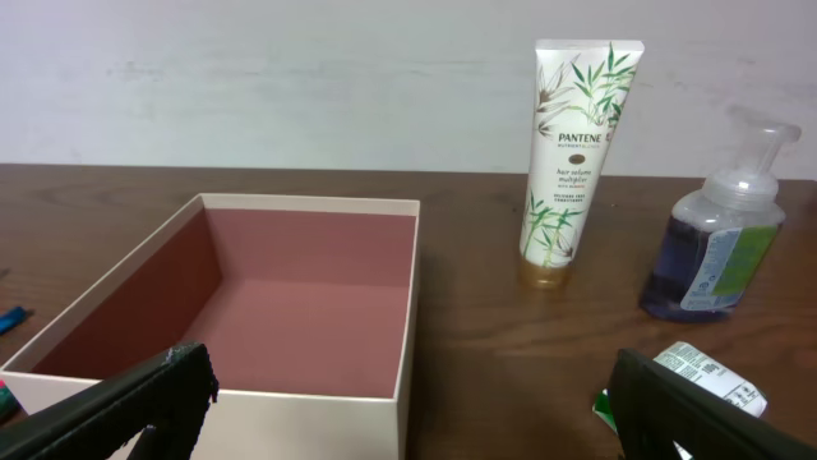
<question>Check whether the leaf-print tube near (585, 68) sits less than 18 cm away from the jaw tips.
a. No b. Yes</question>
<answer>a</answer>
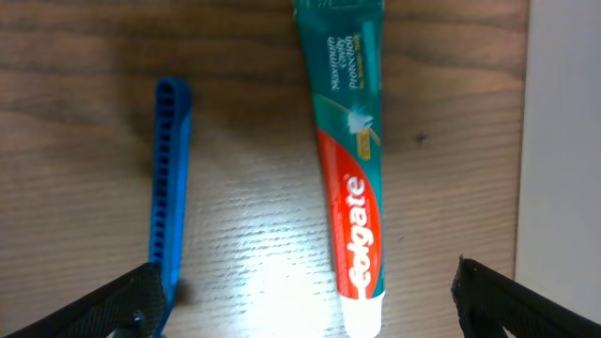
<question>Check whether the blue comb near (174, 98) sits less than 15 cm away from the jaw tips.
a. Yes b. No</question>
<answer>a</answer>
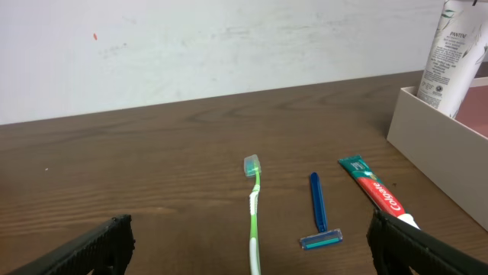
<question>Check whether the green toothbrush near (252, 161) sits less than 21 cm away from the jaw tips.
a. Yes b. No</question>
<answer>b</answer>
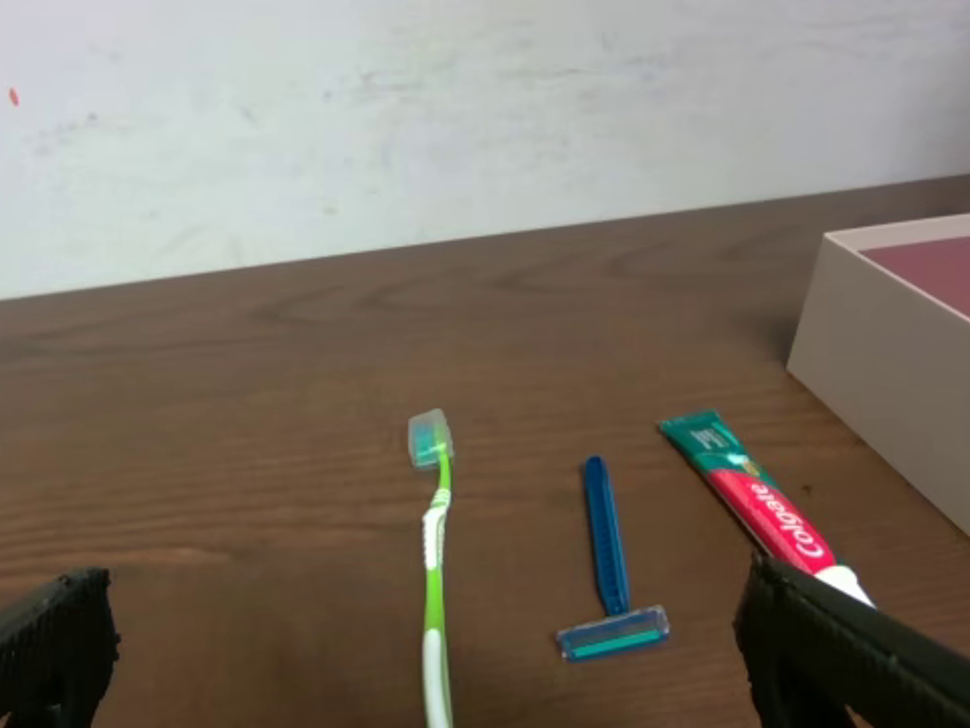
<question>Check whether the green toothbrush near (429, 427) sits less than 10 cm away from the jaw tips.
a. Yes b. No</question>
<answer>b</answer>
